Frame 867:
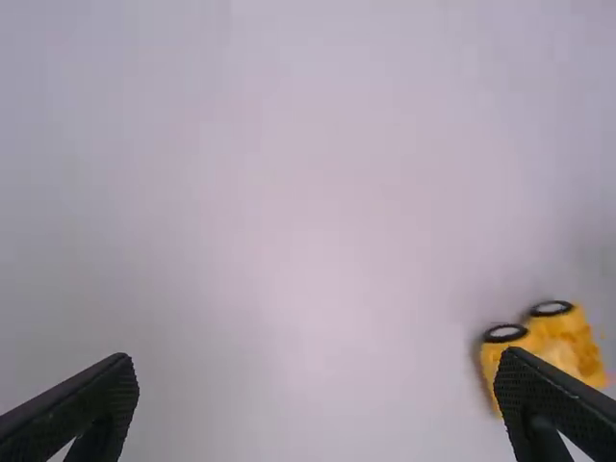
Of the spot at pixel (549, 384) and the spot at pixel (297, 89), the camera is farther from the spot at pixel (297, 89).
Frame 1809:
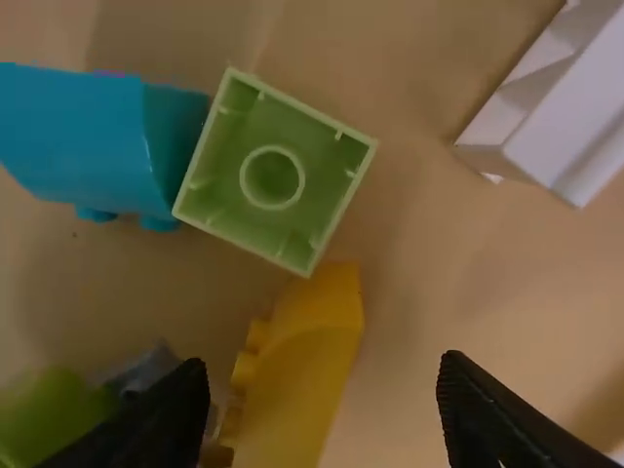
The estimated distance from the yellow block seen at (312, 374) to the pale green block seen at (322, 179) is 0.042 m.
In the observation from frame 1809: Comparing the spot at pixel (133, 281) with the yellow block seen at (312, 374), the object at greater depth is the spot at pixel (133, 281).
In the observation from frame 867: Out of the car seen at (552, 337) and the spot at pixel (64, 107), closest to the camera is the spot at pixel (64, 107).
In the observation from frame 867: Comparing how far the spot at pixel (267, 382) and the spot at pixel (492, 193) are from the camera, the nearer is the spot at pixel (267, 382).
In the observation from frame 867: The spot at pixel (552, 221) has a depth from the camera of 0.303 m.
